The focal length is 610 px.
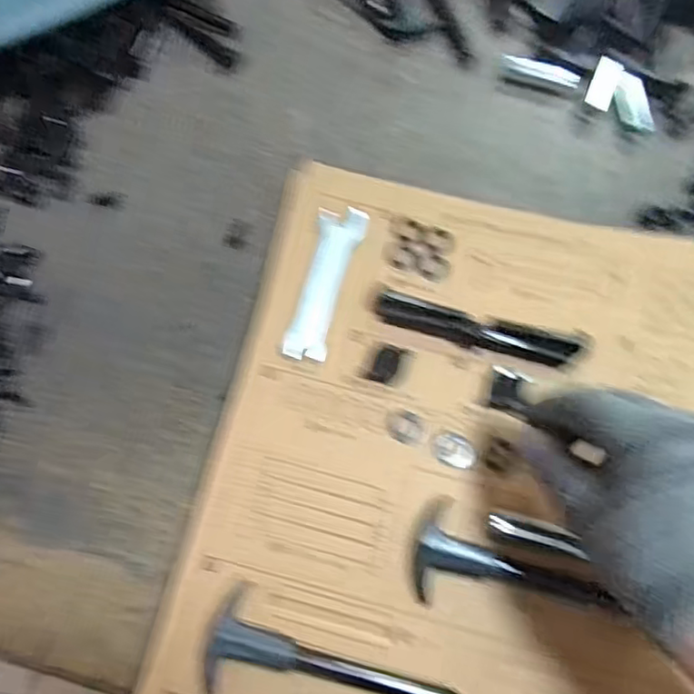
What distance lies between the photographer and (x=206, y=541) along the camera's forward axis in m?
0.332

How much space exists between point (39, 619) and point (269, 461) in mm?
152

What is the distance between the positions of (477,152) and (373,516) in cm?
28.7

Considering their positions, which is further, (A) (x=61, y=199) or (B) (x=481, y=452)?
(A) (x=61, y=199)

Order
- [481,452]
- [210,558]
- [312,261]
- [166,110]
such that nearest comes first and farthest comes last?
[210,558] → [481,452] → [312,261] → [166,110]

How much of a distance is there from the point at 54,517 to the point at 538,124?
44.0 cm

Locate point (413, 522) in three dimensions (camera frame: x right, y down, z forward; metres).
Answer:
(0.037, 0.099, 0.348)

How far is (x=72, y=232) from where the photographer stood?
0.425m

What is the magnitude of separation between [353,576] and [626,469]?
6.08 inches

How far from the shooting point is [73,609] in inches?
13.12

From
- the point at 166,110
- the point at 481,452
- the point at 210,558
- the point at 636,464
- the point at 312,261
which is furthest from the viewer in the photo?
the point at 166,110

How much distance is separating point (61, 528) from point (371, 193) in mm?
292

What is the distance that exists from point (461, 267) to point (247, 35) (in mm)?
269

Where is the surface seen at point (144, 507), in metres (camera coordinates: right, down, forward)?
(-0.121, 0.096, 0.358)

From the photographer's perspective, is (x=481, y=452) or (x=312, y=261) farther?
(x=312, y=261)

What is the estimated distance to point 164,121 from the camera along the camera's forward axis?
0.461 metres

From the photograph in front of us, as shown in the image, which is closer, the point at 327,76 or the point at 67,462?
the point at 67,462

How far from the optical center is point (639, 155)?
475 millimetres

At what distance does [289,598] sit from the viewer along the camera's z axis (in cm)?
33.0

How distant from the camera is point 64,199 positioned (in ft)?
1.419

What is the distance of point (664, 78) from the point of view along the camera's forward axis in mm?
497

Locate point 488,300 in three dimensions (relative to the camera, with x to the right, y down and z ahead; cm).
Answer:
(9.1, -3.0, 40.4)

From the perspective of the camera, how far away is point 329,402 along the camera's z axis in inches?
14.68
